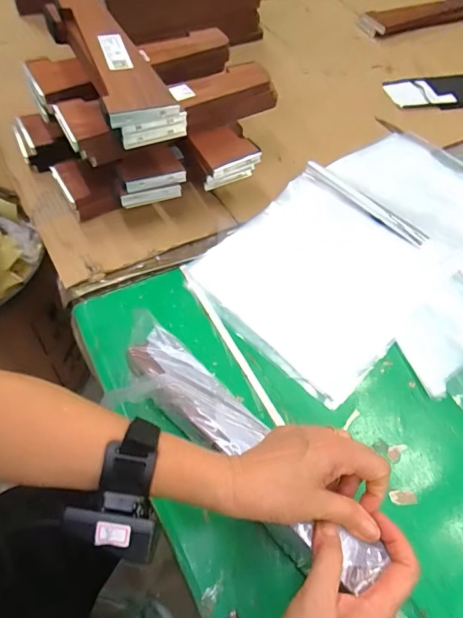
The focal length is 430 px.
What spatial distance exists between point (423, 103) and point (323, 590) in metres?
0.861

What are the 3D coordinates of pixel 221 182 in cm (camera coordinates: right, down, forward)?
(-1.4, -17.6, 61.1)

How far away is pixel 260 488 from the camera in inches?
12.44

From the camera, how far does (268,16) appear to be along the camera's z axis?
977 mm

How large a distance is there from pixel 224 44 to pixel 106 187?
0.289 meters

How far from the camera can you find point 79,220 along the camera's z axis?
62.8 centimetres

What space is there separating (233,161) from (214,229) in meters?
0.097

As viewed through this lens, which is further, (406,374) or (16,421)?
(406,374)

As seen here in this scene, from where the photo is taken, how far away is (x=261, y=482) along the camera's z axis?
1.044ft

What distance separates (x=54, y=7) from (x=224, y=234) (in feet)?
1.267

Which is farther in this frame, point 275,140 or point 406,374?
point 275,140

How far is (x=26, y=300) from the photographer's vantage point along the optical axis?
0.809 m

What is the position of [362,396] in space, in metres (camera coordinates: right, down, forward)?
(0.153, 0.102, 0.500)

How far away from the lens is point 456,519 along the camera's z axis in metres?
0.431

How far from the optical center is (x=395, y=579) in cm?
31.4

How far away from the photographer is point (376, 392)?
505mm

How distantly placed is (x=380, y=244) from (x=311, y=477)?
400 millimetres

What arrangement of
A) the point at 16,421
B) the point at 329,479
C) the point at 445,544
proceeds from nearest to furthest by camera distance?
the point at 16,421, the point at 329,479, the point at 445,544

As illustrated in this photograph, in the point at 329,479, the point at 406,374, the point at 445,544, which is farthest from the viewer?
the point at 406,374

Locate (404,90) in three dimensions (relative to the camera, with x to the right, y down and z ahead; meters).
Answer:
(0.344, -0.431, 0.868)

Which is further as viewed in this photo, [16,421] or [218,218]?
[218,218]

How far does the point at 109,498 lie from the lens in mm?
316

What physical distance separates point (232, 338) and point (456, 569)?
0.328m
